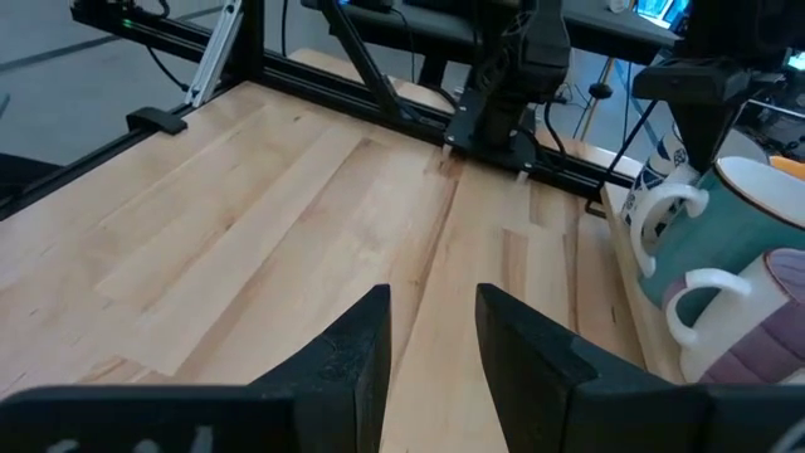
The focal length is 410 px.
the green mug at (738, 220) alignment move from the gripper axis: 23.5 cm right; 4.2 cm down.
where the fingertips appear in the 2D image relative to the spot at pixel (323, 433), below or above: Above.
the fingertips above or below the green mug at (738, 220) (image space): Below.
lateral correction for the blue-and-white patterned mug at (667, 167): Right.
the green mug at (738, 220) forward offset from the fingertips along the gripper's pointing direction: 18.0 cm.
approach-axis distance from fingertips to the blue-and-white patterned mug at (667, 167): 27.5 cm.
